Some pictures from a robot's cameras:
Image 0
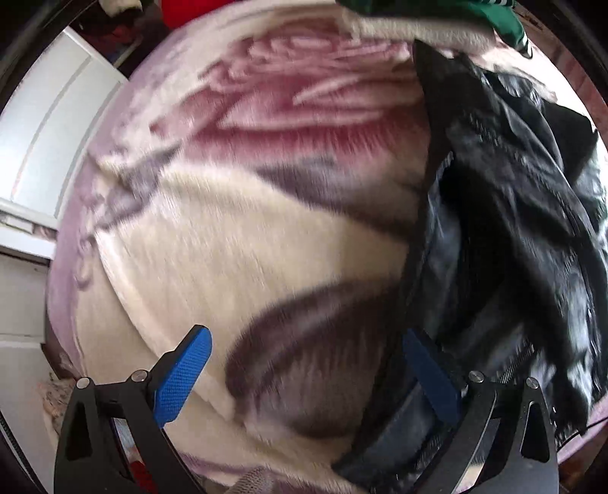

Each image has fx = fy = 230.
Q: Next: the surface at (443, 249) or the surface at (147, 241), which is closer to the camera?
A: surface at (443, 249)
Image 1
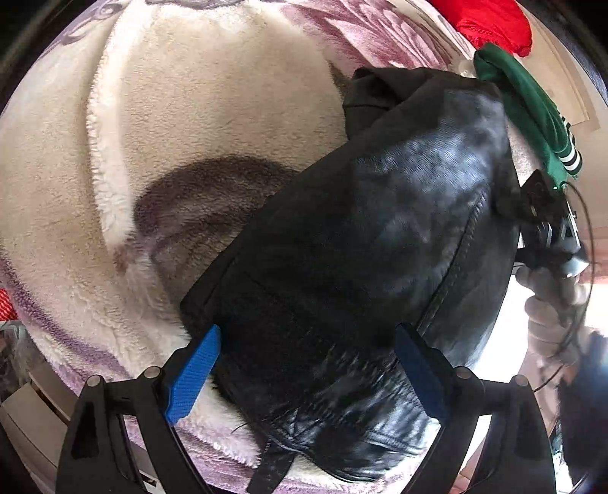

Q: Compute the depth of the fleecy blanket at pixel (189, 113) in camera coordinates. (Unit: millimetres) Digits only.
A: 108
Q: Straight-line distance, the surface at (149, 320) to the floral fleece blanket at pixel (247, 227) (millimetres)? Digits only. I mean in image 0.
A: 151
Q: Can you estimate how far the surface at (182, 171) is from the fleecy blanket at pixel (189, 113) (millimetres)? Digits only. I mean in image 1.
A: 39
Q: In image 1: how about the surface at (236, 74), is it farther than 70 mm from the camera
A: Yes.
